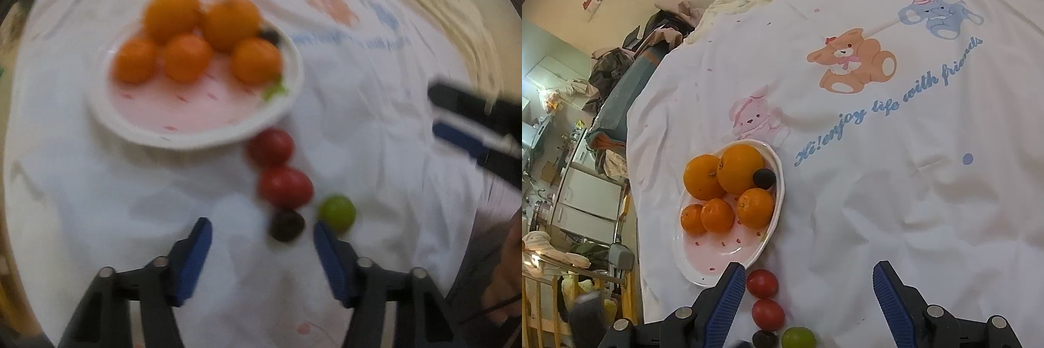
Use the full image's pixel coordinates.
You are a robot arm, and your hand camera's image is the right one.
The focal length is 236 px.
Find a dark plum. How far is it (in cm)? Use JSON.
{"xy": [764, 178], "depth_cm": 25.3}
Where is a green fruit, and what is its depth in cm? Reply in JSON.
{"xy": [798, 343], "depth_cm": 17.6}
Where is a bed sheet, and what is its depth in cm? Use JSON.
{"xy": [932, 181], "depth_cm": 18.1}
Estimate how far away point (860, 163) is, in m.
0.209
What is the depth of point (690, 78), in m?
0.514
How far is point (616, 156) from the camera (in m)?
0.643
